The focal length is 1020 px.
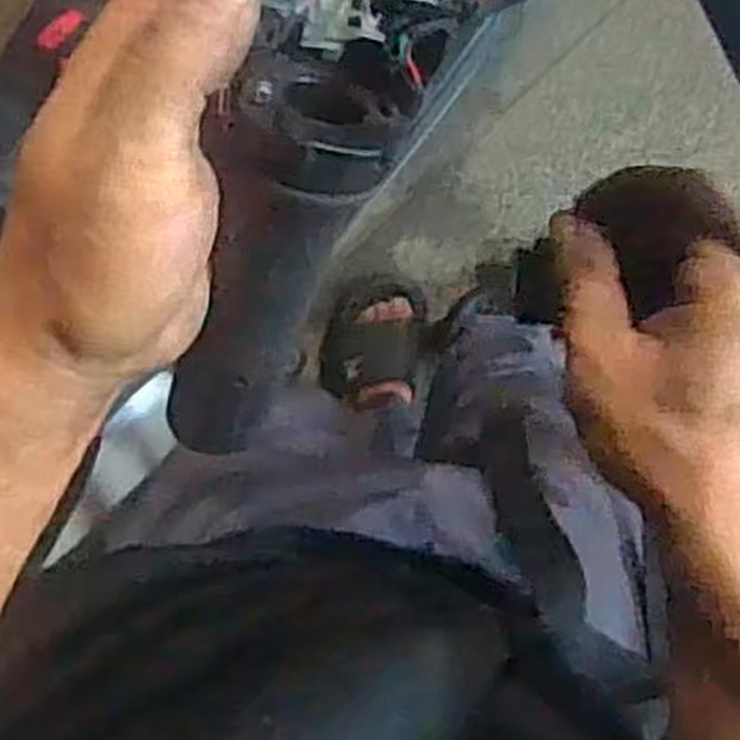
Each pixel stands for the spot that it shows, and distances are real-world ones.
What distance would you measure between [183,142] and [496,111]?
1.032m

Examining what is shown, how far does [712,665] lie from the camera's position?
1.108 feet

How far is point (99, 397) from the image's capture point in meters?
0.281

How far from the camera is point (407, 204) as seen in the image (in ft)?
4.078

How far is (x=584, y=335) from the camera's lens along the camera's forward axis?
1.045 ft

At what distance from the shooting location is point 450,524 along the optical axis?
0.554 m

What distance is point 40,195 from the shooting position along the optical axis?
0.238 meters

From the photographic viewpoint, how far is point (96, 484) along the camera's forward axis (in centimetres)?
69.4

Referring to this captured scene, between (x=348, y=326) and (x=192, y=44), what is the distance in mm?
1004

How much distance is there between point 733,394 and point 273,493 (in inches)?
12.34

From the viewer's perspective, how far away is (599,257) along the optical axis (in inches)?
12.71

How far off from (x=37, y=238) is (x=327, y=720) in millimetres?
191

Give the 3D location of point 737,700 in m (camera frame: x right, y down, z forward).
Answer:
(0.119, 0.104, 0.333)

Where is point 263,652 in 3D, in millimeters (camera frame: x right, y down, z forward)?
(-37, 99, 394)

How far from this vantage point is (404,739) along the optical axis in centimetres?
35.1

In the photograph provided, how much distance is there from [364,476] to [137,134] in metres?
0.362

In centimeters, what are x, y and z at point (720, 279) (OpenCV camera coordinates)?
(10.6, -2.8, 29.8)
